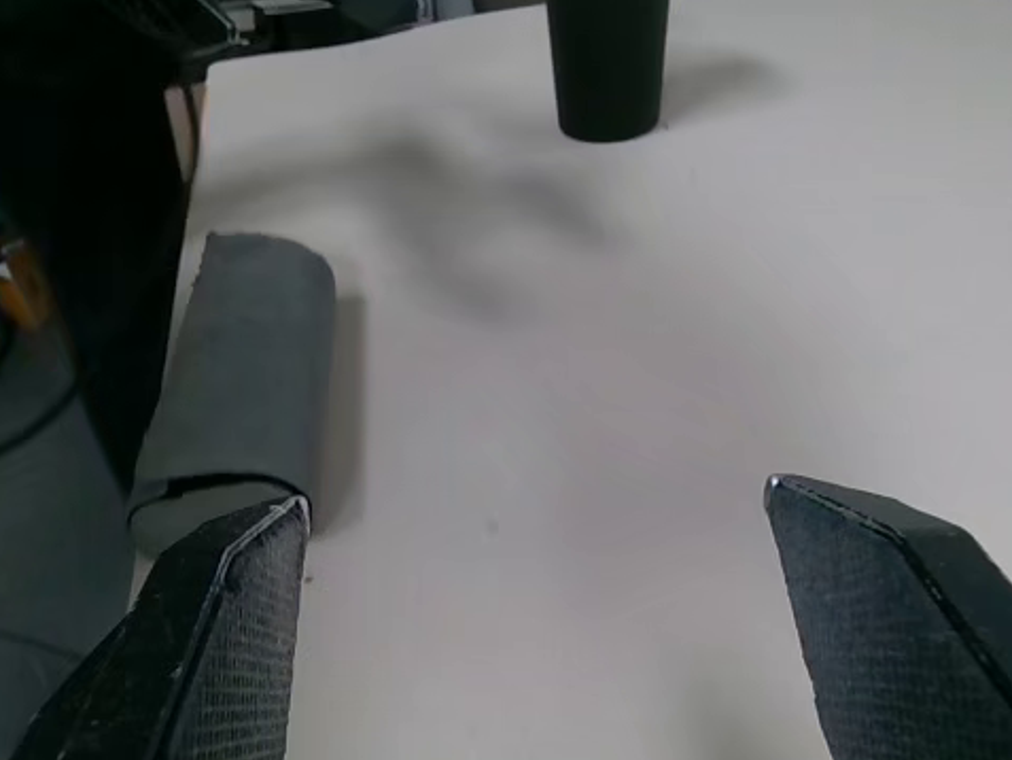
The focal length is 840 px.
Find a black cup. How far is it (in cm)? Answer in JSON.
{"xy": [607, 7], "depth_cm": 39.0}
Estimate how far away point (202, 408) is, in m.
0.250
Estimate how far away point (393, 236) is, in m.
0.396
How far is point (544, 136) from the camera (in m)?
0.455
